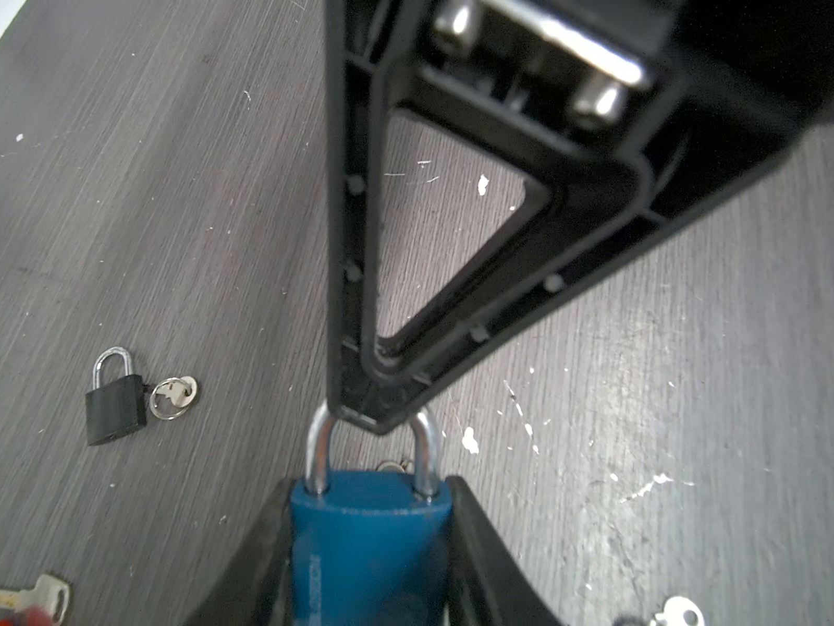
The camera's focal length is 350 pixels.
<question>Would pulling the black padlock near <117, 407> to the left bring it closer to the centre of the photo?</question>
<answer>no</answer>
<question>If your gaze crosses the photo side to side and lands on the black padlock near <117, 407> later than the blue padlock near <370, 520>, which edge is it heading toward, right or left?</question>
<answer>left</answer>
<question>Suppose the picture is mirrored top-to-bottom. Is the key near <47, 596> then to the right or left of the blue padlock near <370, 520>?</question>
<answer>left</answer>
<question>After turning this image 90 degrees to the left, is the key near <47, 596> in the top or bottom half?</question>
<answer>bottom</answer>
